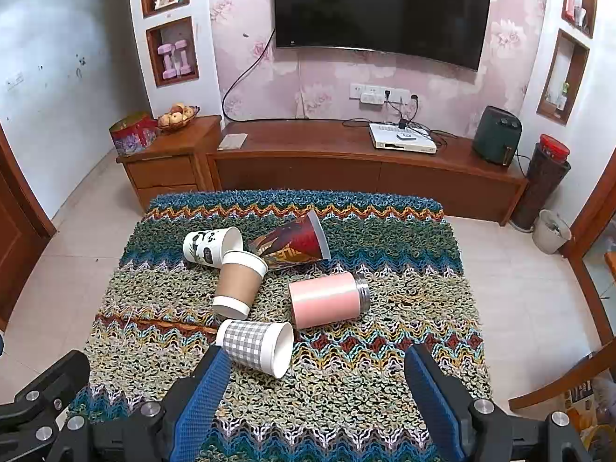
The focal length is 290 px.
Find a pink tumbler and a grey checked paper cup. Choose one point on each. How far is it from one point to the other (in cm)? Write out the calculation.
Pink tumbler: at (325, 299), depth: about 37.2 cm
Grey checked paper cup: at (258, 347), depth: about 32.5 cm
Difference in the image plane: about 9.6 cm
Depth difference = 37.2 - 32.5 = 4.7 cm
Straight-line distance = sqrt(difference in the image plane^2 + depth difference^2) = sqrt(9.6^2 + 4.7^2) = 10.7 cm
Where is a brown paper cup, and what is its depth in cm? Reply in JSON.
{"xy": [238, 284], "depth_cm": 38.5}
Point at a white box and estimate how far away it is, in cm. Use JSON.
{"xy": [402, 136], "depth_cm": 129.1}
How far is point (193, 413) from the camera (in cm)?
7.8
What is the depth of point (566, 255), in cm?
137.1
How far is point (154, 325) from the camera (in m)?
0.406
